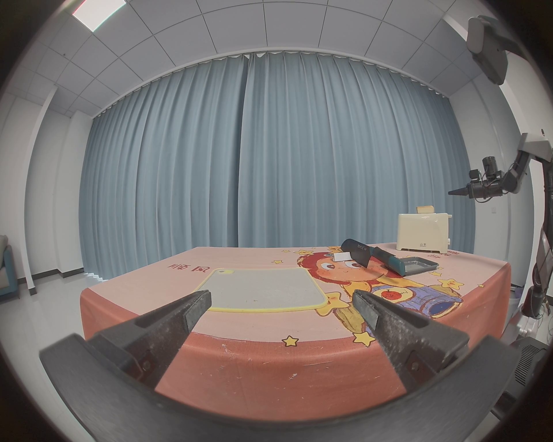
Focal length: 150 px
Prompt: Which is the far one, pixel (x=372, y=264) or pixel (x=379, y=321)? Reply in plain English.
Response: Pixel (x=372, y=264) sits farther back.

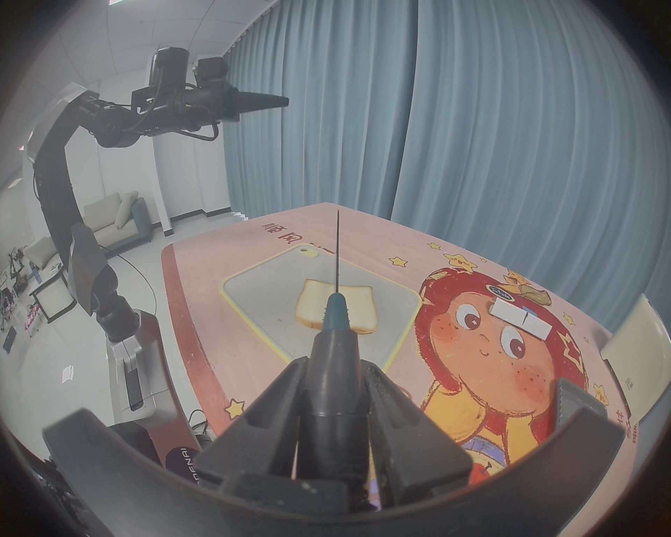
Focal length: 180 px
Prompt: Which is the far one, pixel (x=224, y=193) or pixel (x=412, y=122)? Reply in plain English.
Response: Pixel (x=224, y=193) sits farther back.

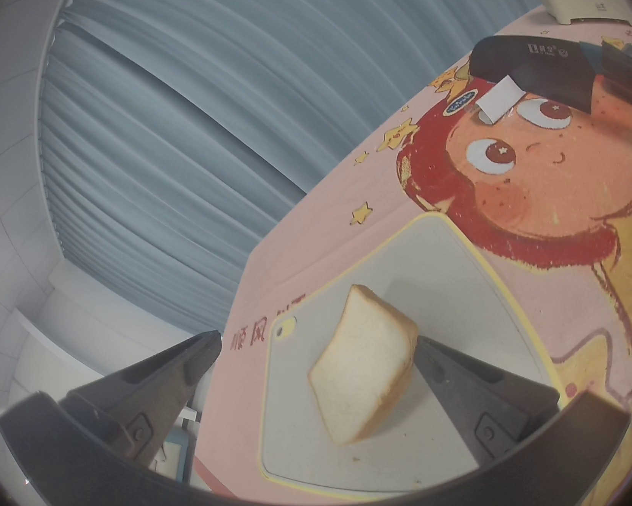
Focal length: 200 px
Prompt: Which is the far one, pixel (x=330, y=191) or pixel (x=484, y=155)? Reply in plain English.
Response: Pixel (x=330, y=191) sits farther back.

